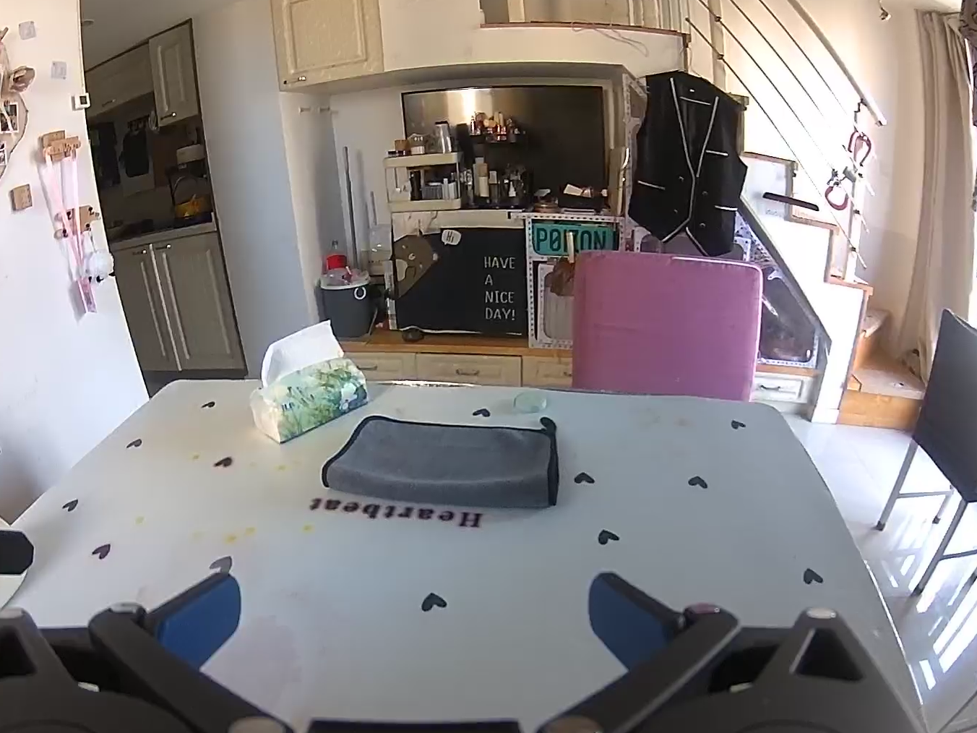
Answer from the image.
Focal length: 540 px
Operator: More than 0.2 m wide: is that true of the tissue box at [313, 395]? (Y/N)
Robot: N
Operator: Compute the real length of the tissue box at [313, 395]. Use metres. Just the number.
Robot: 0.194
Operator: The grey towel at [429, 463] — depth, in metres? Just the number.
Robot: 0.723
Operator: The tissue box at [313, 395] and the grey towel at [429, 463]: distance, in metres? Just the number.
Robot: 0.232
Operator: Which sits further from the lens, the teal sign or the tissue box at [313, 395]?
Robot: teal sign
